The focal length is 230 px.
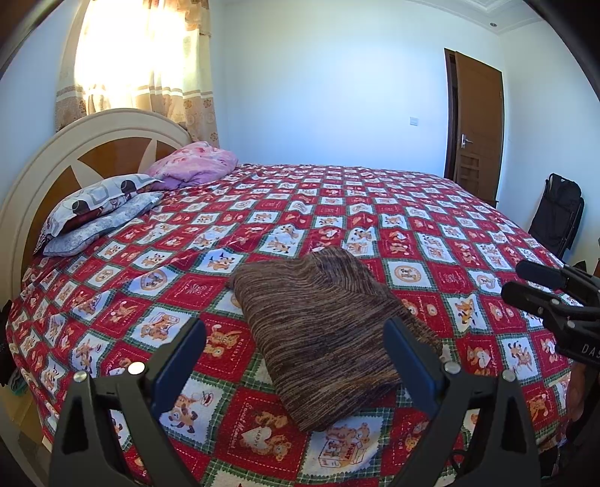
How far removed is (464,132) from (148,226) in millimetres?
2756

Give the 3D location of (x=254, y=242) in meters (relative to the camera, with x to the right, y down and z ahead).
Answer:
(-0.084, -0.027, 0.486)

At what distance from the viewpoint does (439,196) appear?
2.735ft

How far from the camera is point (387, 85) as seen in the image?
5.756ft

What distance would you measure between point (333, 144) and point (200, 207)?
1.89 meters

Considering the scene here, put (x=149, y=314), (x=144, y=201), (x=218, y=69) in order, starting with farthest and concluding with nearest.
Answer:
(x=218, y=69) > (x=144, y=201) > (x=149, y=314)

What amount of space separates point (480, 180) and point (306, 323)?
2785mm

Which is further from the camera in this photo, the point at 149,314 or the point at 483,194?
the point at 483,194

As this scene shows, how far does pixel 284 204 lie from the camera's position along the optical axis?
719mm

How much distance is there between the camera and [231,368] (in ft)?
0.72

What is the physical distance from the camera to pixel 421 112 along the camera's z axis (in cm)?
181.0

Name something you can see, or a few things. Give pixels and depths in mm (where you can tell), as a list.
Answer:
- black bag [559, 214]
- red patchwork cover [375, 210]: 654 mm
- pink blanket [195, 165]: 1118 mm
- brown striped knit garment [323, 330]: 238 mm
- wooden door [473, 127]

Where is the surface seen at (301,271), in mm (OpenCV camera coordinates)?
(12, 23, 337)

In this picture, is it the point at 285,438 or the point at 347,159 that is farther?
the point at 347,159

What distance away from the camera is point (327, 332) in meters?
0.24

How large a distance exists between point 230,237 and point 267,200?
0.28 metres

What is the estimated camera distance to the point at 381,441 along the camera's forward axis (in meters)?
0.15

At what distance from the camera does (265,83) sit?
1940mm
